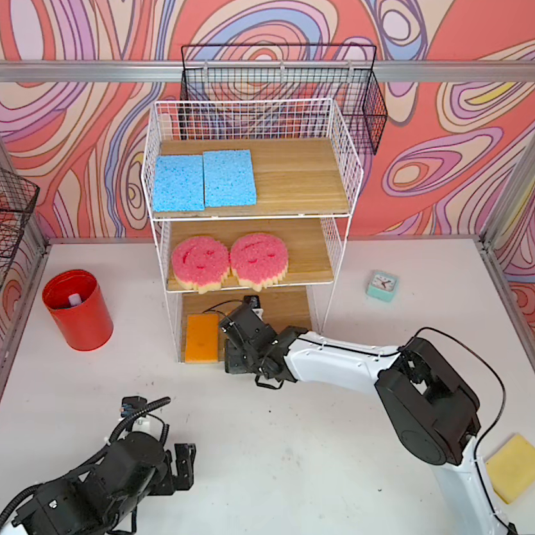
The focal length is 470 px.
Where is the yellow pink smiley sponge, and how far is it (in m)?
(260, 260), 0.804 m
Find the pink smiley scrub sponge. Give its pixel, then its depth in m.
(201, 262), 0.807 m
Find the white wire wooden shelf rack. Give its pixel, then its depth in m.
(246, 199), 0.696 m
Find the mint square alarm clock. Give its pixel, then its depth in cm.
(383, 286), 111.4 cm
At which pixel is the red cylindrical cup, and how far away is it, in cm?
(74, 297), 100.8 cm
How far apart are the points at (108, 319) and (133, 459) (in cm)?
55.1
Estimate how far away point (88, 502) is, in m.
0.580
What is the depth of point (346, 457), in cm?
87.6
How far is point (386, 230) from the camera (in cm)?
128.2
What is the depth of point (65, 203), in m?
1.183
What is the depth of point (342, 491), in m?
0.837
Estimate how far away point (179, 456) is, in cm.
70.8
